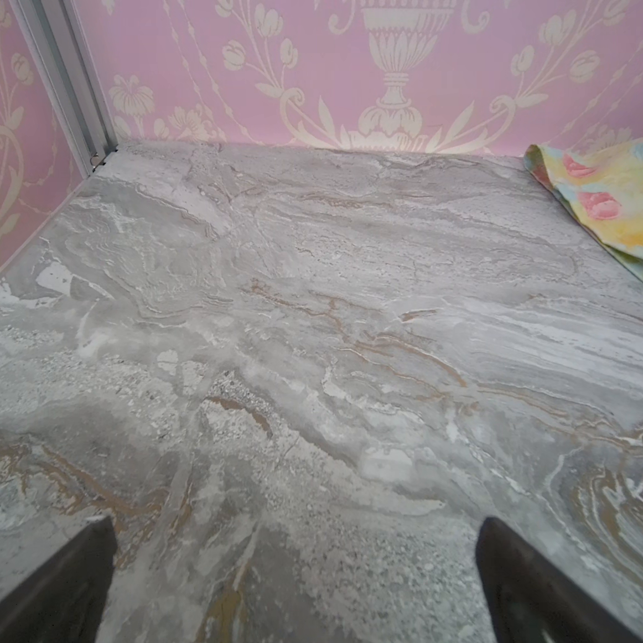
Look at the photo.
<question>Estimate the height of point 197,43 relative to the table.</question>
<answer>70 millimetres.</answer>
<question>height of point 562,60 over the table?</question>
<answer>65 millimetres.</answer>
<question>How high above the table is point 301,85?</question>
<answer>39 millimetres.</answer>
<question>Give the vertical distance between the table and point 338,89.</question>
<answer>37 millimetres.</answer>
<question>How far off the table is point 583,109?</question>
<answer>27 millimetres.</answer>
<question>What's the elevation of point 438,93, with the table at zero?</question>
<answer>37 millimetres.</answer>
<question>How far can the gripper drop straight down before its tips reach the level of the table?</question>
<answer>59 millimetres.</answer>
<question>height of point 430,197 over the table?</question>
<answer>0 millimetres.</answer>
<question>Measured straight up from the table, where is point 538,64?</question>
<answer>61 millimetres.</answer>
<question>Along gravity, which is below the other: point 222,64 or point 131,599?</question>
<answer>Point 131,599.</answer>
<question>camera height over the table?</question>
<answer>162 millimetres.</answer>
